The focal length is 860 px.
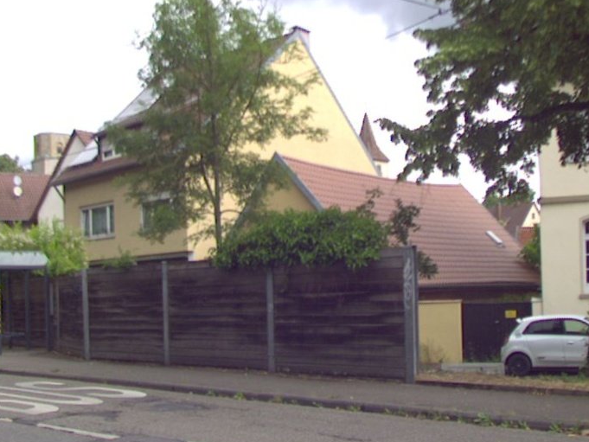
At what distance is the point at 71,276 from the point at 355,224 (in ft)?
29.7

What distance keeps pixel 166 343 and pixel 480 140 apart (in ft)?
23.7

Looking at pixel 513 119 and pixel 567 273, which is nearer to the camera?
pixel 513 119

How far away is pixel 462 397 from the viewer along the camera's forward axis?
1159 centimetres

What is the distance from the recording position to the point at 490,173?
49.5 ft

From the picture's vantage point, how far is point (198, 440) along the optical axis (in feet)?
31.3

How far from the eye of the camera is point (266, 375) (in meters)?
15.3

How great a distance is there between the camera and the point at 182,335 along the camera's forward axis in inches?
671

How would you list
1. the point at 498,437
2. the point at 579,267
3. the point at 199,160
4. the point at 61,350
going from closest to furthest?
the point at 498,437 < the point at 199,160 < the point at 61,350 < the point at 579,267

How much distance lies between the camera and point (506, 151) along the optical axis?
16753mm

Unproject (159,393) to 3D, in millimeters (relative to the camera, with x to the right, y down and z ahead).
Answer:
(-2236, 2755, 14000)

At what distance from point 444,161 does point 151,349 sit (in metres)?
7.09

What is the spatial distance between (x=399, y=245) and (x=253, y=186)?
3254 millimetres

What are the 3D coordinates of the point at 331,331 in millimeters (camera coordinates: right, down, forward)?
(612, 1807, 14362)

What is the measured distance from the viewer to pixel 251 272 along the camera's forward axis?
1573 cm

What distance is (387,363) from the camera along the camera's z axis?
13.5m

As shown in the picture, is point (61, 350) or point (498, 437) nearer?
point (498, 437)

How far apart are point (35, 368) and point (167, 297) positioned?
3674mm

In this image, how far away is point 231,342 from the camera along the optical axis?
16.0 m

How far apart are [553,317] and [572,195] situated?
13.2ft

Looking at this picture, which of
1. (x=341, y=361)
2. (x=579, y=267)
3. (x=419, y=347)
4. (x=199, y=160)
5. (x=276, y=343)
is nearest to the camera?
(x=419, y=347)

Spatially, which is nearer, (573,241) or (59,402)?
(59,402)

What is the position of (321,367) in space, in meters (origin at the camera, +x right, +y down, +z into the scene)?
(0.45, 2.38, 14.36)
